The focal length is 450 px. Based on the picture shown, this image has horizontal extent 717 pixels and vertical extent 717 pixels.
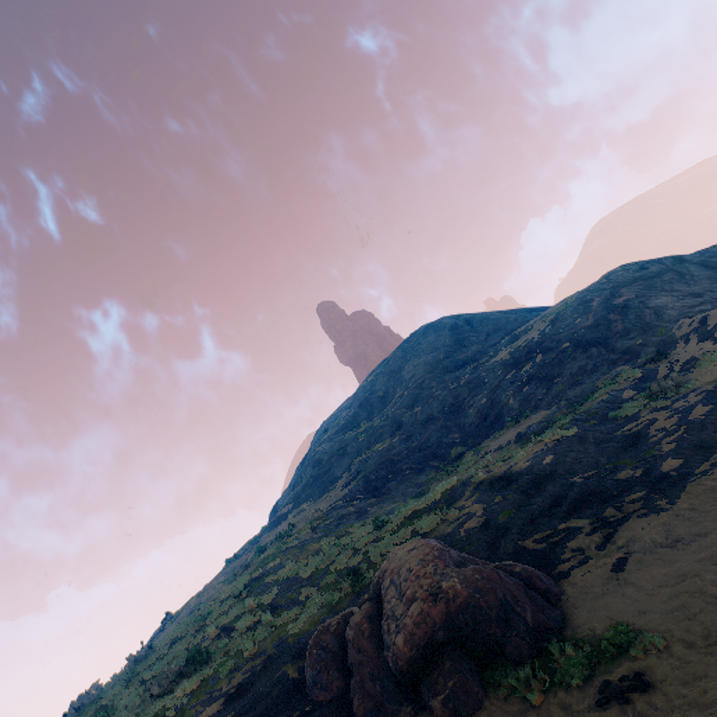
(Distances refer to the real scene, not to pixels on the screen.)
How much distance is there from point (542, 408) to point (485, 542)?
41.0 feet

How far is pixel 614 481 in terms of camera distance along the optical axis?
12.7 metres

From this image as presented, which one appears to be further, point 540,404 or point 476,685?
point 540,404

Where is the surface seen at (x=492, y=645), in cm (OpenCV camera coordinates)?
(256, 554, 859)

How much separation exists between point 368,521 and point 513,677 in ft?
44.9

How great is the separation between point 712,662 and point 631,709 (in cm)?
121

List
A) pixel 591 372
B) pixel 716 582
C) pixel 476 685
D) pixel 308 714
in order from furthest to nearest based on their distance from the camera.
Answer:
1. pixel 591 372
2. pixel 308 714
3. pixel 476 685
4. pixel 716 582

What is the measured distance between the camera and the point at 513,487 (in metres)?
14.6

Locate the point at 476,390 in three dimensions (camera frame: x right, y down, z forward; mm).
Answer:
(8063, 2289, 30825)

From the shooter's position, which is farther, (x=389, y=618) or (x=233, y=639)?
(x=233, y=639)

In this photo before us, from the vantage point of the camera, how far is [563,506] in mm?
12577

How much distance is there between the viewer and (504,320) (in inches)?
1705

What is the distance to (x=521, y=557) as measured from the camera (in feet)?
37.2

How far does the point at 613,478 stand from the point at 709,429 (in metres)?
3.04

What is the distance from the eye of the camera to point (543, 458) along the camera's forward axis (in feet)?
50.4

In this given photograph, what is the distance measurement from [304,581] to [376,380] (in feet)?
111

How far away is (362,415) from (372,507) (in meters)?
20.6

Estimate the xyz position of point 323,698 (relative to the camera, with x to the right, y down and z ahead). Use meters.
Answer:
(-0.77, 7.50, 9.65)

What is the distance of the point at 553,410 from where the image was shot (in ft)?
72.0

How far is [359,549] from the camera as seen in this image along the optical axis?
17.3 m

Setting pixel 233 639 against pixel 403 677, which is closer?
pixel 403 677

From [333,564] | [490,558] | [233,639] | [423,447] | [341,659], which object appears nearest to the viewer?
[341,659]

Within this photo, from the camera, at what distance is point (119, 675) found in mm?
17441
